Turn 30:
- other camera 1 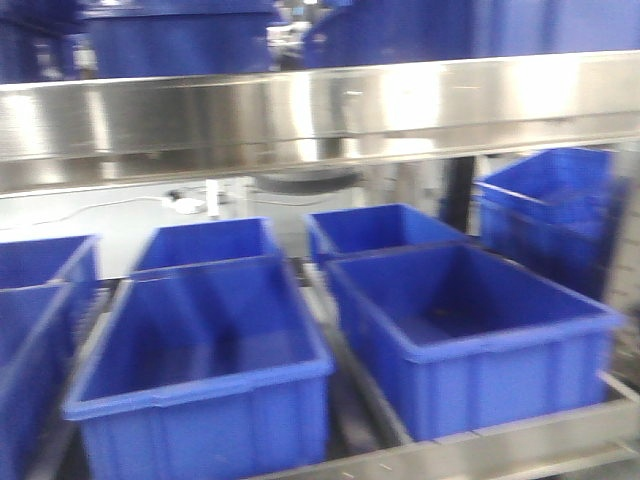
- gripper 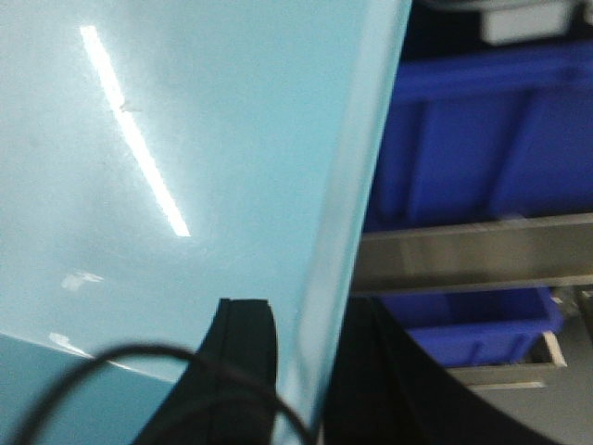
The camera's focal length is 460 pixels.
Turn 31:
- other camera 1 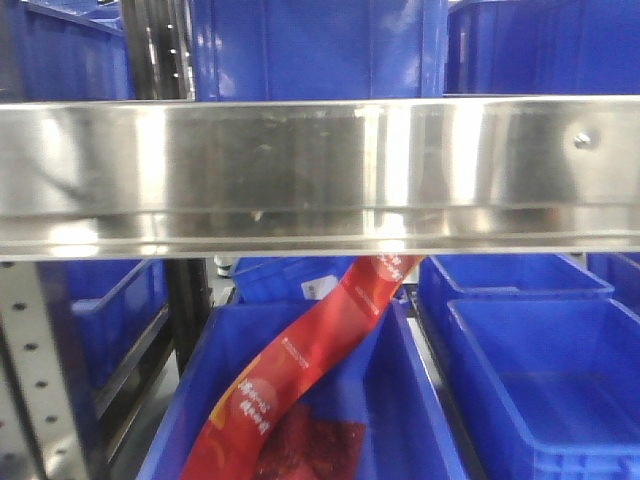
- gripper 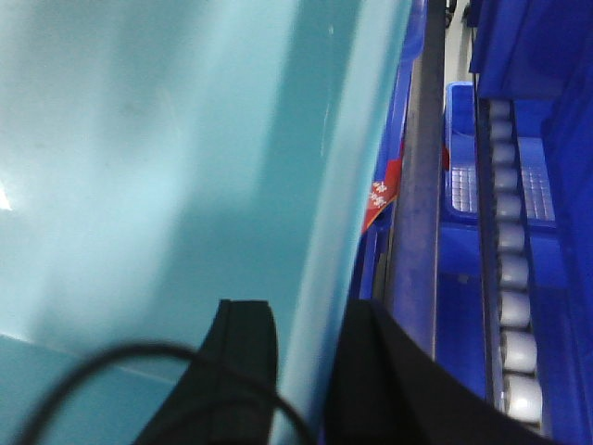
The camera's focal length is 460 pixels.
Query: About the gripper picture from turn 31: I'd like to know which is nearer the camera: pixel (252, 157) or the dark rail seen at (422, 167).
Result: Pixel (252, 157).
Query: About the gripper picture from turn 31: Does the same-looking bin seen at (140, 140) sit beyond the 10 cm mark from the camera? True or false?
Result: True.
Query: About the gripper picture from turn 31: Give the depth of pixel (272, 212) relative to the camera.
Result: 21 cm.
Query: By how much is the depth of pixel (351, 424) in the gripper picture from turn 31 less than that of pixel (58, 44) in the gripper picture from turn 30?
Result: 12 cm.
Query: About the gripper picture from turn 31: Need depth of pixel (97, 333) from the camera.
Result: 21 cm.
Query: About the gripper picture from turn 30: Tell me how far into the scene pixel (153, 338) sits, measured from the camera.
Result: 22 cm.
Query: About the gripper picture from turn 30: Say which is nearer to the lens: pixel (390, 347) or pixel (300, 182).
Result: Pixel (390, 347).
